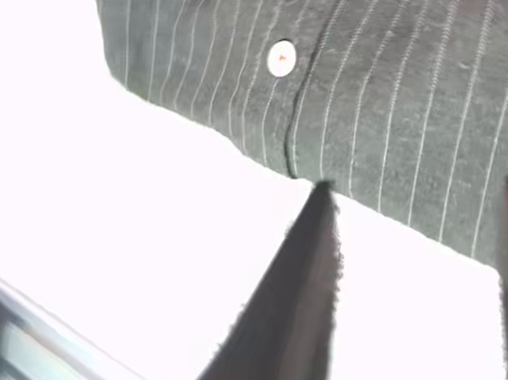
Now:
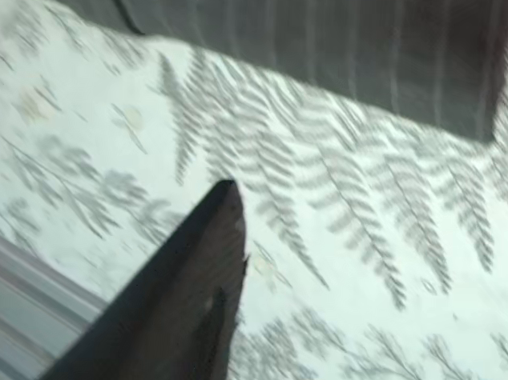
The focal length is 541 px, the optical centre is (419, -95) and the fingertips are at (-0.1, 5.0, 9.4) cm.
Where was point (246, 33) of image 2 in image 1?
[391, 196]
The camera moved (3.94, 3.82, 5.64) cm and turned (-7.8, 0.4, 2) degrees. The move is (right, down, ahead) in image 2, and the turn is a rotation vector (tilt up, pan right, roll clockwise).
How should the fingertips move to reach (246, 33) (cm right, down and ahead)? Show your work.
Match in image 1: (391, 196)
Lens distortion: small
Without the rotation = (391, 196) rotated by (7.8, -0.4, -2) degrees = (397, 108)
Disparity in x = 397 − 246 = 151 px
Pixels from centre = 397 − 419 = -22 px
Depth = (focal length × move right − pixels from centre × move ahead) / disparity = (541 × 3.94 − (-22) × 5.64) / 151 = (2131.54 − (-124.08)) / 151 = 2255.62 / 151 = 14.9 cm
Right of the camera ≈ -4.8 cm
Down from the camera ≈ 3.3 cm
Offset = (right, down, depth) − fingertips = (-4.8, 3.3, 14.9) − (-0.1, 5.0, 9.4) = (-4.7, -1.7, 5.5) cm
Between the fingers? no
